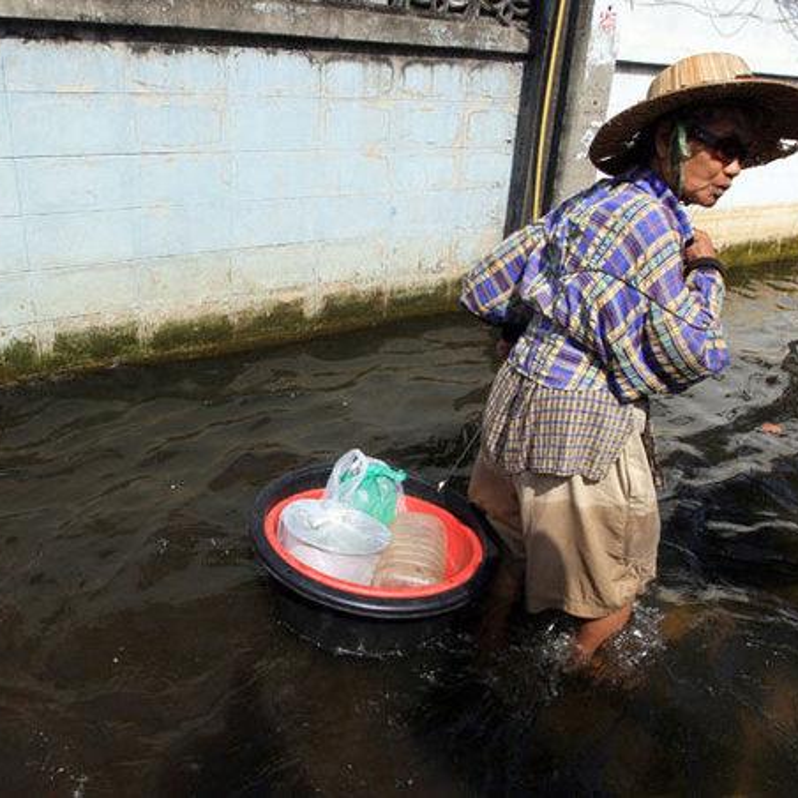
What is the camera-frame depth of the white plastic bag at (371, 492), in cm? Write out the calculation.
Edge pixels: (331, 467), (401, 500)
Physical span across the view ≈ 29.8 cm
Span in pixels = √((401 − 331)² + (500 − 467)²) = 77 px
Focal length ≈ 770 px
Depth = focal length × physical span / span in pixels = 770 × 29.8 / 77 = 298.0 cm
